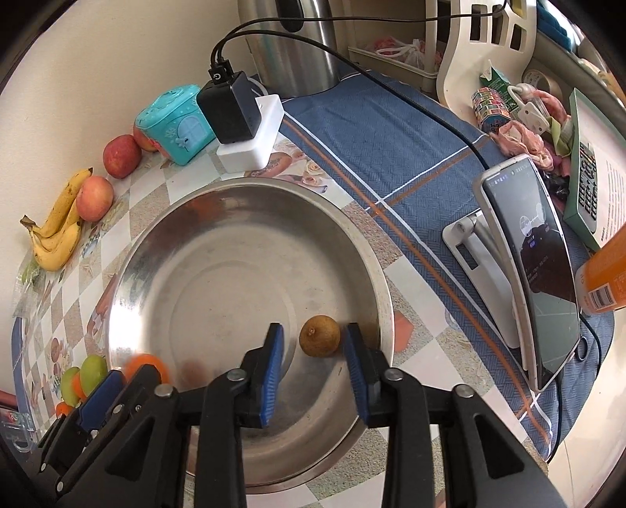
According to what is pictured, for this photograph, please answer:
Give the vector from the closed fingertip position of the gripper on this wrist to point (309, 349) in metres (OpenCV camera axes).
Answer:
(-0.003, 0.012, 0.010)

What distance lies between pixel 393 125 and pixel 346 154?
77mm

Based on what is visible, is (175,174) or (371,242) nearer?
(371,242)

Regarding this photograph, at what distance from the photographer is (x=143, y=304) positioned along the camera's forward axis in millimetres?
184

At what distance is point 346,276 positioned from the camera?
157 millimetres

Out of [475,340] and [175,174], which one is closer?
[475,340]

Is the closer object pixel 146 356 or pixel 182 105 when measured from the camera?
pixel 146 356

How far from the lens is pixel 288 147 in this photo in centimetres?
23.4

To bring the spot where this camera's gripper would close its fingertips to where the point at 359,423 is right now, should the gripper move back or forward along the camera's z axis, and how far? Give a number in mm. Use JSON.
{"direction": "back", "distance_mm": 24}

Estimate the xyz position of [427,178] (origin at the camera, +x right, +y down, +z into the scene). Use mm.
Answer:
(106, -83, 192)

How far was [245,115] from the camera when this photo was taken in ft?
0.590

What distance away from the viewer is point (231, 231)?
0.200 m

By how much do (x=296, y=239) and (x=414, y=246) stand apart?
9.0cm

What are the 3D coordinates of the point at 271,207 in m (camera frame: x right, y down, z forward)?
(-0.032, -0.048, 0.182)

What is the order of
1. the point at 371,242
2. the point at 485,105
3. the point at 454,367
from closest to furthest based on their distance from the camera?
the point at 454,367
the point at 371,242
the point at 485,105

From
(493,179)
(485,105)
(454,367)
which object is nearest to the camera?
(493,179)

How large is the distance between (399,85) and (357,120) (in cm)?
13.1

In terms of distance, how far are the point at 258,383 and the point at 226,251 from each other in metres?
0.145

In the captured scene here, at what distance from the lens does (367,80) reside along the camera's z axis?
0.276m

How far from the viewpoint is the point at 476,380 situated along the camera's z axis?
0.126 meters

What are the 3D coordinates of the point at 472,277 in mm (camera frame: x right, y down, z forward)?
(120, 7, 152)

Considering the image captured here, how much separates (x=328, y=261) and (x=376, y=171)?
0.103 meters

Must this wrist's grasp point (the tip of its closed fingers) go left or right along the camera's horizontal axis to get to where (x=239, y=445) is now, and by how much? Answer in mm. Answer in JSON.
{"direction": "left", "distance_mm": 20}

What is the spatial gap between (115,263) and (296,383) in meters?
0.252

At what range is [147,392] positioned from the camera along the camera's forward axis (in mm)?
100

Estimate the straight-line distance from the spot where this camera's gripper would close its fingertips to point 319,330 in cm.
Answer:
0.8

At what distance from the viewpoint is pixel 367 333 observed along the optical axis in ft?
0.446
